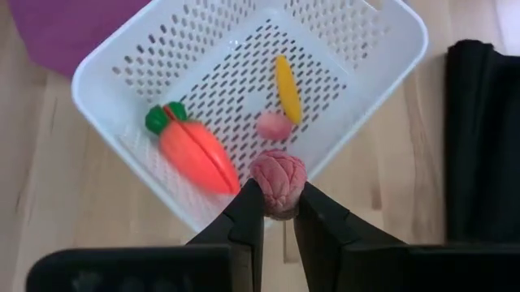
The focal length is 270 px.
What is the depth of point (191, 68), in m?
0.240
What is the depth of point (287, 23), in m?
0.253
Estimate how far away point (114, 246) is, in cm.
22.0
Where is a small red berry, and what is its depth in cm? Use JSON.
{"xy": [274, 126], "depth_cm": 22.7}
